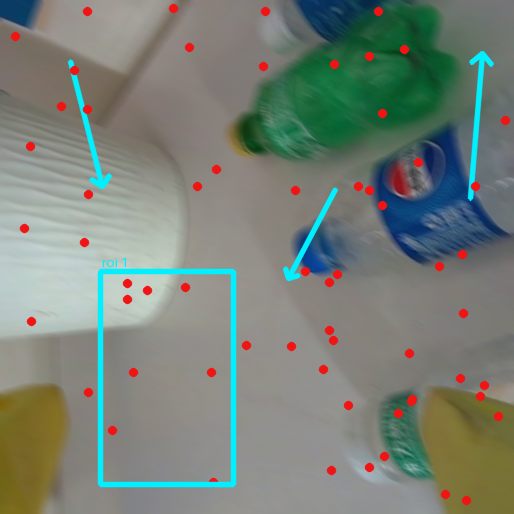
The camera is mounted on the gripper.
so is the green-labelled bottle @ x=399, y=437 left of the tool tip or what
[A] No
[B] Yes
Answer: A
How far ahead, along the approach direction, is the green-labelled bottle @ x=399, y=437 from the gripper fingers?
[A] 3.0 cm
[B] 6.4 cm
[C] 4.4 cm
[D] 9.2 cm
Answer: B
